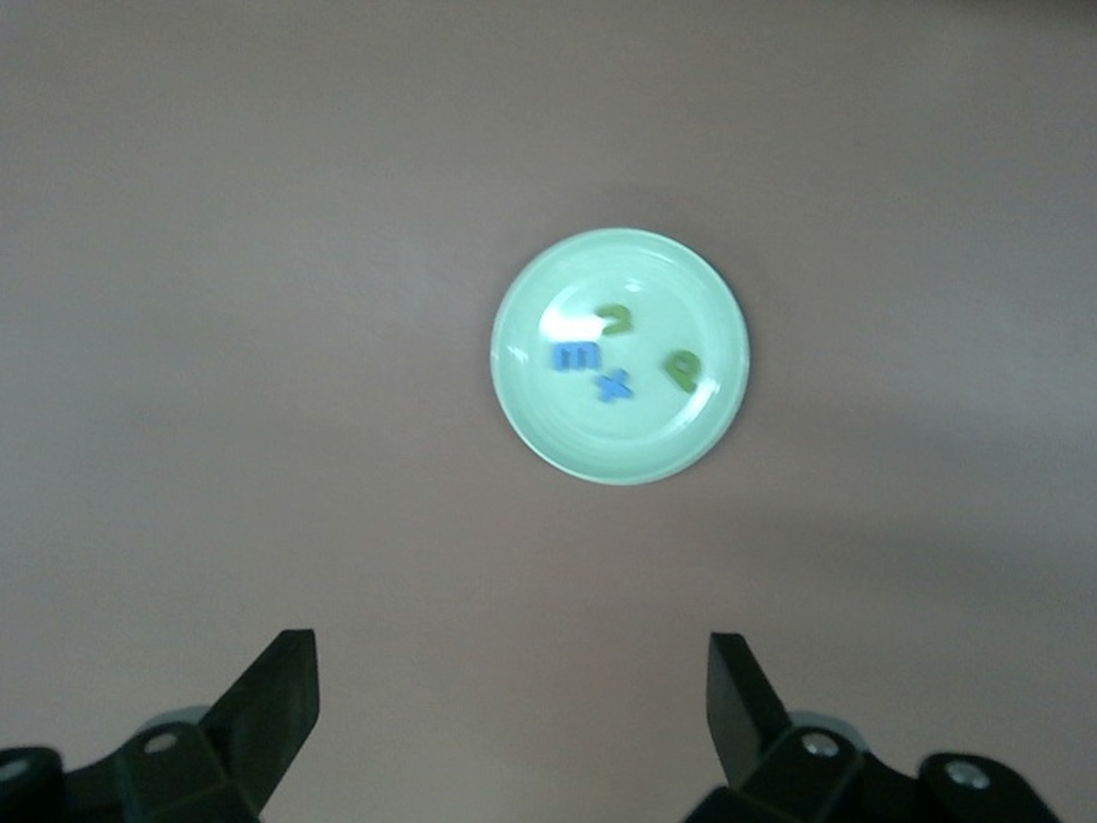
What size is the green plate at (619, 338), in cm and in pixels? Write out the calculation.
Physical span ≈ 20.3 cm
Edges: (504, 298), (734, 413)
Span in the image = √((734 − 504)² + (413 − 298)²) = 257 px
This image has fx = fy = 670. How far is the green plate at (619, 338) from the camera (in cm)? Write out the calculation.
Distance from the camera = focal length × physical span ÷ span in the image = 670 × 20.3 ÷ 257 = 52.9 cm
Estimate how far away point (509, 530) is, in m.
0.579
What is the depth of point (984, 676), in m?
0.525
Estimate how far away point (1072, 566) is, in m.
0.507
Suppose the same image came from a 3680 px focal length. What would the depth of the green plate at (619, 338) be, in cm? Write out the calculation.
Distance from the camera = focal length × physical span ÷ span in the image = 3680 × 20.3 ÷ 257 = 290.7 cm
